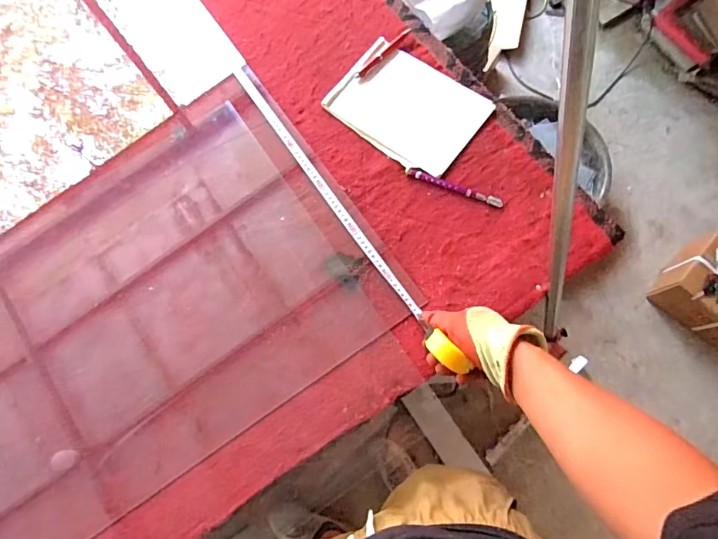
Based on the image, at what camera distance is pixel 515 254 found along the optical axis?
687 mm

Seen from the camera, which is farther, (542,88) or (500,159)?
(542,88)

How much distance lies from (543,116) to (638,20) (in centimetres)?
71.4

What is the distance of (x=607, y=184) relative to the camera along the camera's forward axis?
4.967 feet

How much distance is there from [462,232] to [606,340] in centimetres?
106.5

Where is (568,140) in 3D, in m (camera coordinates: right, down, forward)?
(0.193, -0.118, 0.398)

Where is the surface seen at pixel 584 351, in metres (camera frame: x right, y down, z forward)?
(0.774, 0.283, 1.489)

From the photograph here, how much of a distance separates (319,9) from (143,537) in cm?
97.4

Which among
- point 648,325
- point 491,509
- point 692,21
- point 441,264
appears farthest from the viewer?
point 692,21

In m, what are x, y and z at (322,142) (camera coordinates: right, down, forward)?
(-0.067, -0.231, 0.786)

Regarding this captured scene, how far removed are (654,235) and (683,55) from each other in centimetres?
84.2

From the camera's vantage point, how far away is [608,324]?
1.501 m

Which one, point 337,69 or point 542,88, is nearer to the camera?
point 337,69

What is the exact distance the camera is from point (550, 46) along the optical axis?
74.38 inches

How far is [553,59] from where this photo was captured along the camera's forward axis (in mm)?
1863

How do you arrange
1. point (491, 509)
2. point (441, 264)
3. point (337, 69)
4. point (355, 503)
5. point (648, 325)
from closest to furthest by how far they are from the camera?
point (491, 509) < point (441, 264) < point (337, 69) < point (355, 503) < point (648, 325)

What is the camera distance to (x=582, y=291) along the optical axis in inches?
60.10

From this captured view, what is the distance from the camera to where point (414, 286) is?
27.05 inches

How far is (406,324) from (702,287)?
3.972ft

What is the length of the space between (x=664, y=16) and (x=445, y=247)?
188.4 cm

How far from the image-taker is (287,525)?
1.334 metres

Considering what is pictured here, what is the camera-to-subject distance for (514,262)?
687 millimetres

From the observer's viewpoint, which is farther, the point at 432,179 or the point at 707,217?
the point at 707,217
